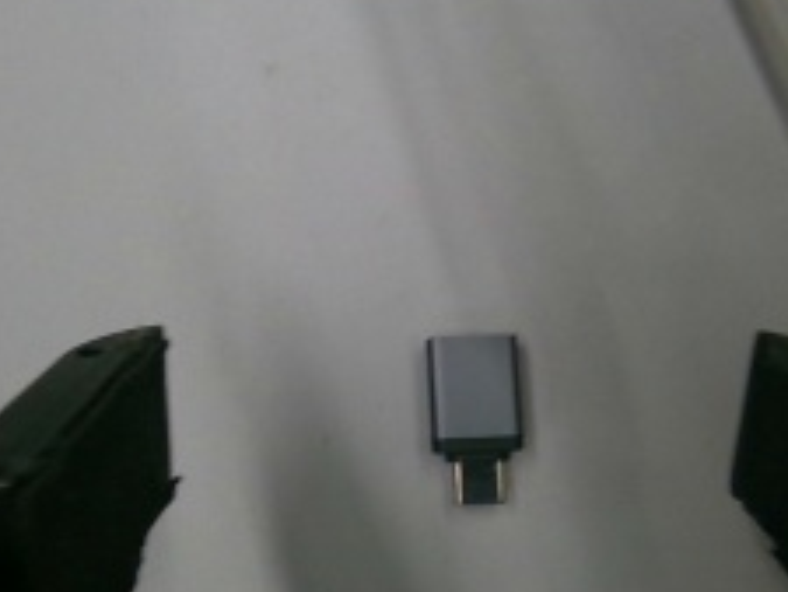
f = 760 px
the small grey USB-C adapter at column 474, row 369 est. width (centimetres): 1.4
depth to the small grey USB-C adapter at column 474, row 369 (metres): 0.121
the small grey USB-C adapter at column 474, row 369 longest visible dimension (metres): 0.026
